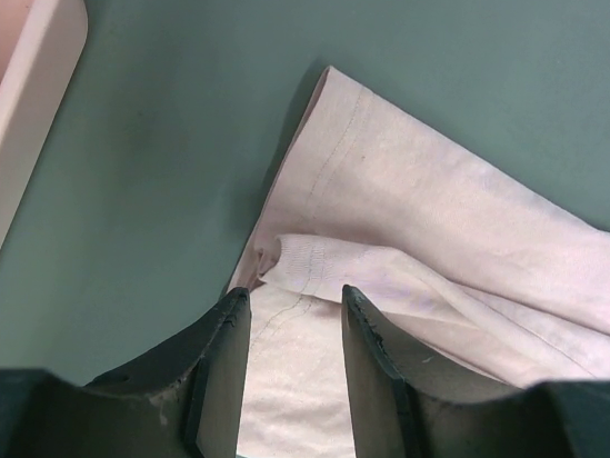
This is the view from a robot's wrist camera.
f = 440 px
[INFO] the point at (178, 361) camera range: 0.082 m
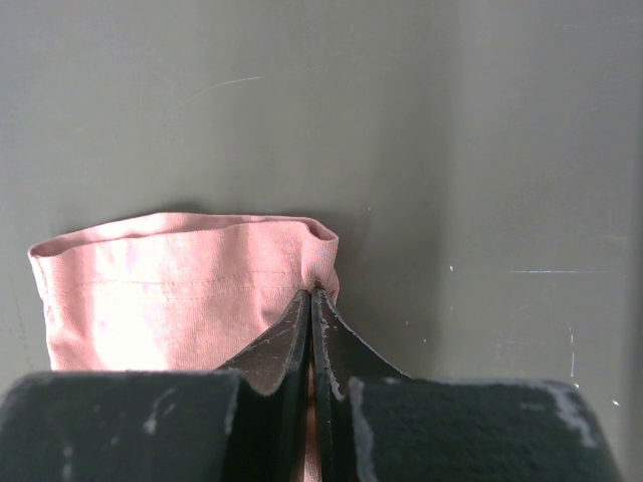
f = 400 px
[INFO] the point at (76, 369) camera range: 0.186 m
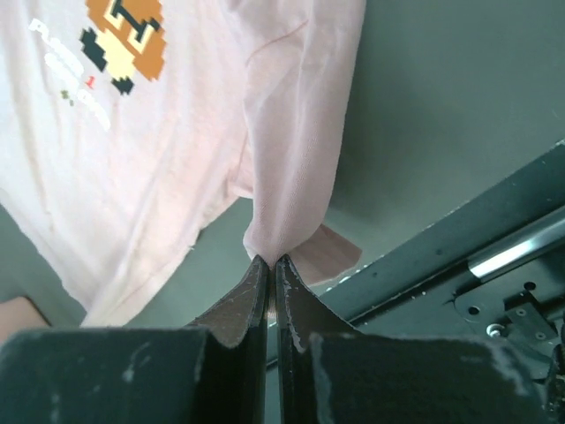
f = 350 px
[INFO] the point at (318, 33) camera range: 0.223 m
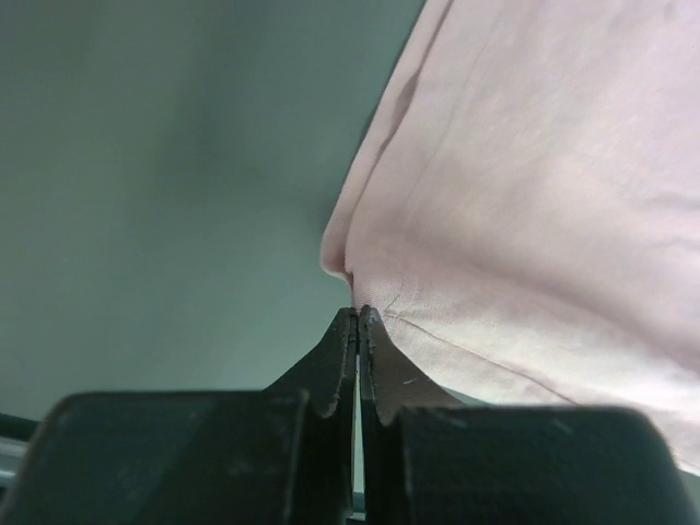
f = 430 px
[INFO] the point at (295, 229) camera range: 0.189 m
